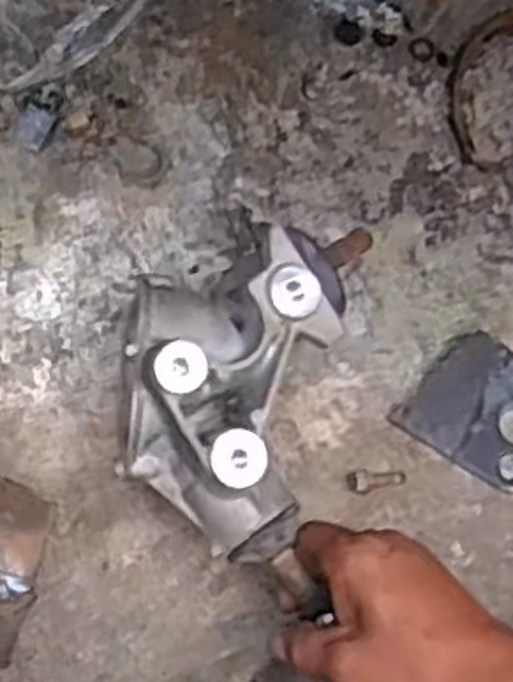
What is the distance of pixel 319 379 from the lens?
667 millimetres

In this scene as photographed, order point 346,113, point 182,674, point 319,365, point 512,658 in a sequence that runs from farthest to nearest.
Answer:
1. point 346,113
2. point 319,365
3. point 182,674
4. point 512,658

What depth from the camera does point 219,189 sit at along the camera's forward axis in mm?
700

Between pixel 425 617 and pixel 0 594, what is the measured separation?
204 millimetres

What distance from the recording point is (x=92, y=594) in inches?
23.51

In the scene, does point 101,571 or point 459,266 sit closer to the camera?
point 101,571

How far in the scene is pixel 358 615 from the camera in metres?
0.496

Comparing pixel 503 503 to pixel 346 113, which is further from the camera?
pixel 346 113

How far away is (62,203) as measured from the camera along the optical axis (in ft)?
2.216

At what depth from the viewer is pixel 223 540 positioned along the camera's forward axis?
53.9cm

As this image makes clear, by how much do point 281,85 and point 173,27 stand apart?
0.296ft

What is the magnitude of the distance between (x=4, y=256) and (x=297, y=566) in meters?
0.277

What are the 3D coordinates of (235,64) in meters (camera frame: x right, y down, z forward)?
(-0.015, -0.199, 0.738)

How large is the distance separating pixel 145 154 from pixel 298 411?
0.205m

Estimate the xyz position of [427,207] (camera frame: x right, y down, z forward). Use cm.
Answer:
(11.8, -9.3, 72.4)

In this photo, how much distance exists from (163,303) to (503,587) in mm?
285

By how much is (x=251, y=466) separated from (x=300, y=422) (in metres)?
0.145

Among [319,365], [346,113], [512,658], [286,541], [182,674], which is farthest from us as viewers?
[346,113]

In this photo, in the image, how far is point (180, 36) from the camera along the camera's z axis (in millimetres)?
740

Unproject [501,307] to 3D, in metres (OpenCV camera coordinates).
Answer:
(0.163, -0.023, 0.703)

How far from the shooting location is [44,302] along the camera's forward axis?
650 millimetres

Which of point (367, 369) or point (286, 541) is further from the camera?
point (367, 369)

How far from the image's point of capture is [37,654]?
58.5cm
